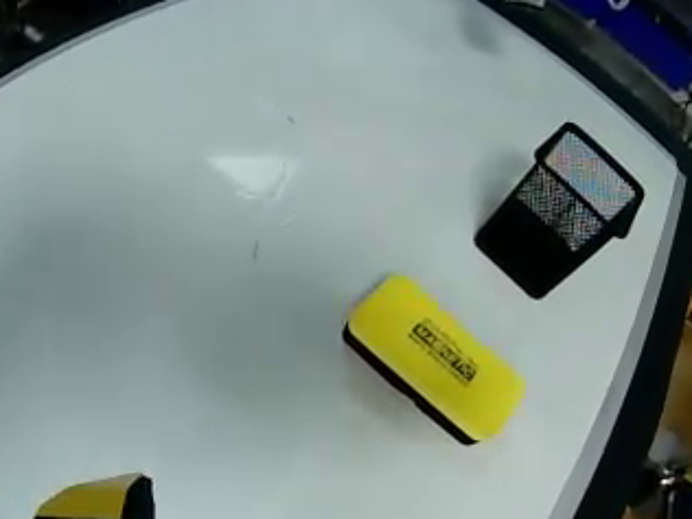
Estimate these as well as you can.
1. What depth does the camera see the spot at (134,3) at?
41.8 centimetres
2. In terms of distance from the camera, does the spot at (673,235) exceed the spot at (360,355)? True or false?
true
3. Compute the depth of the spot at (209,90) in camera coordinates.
36.7 centimetres
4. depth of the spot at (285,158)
34.5 centimetres
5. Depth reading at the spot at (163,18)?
41.0 centimetres
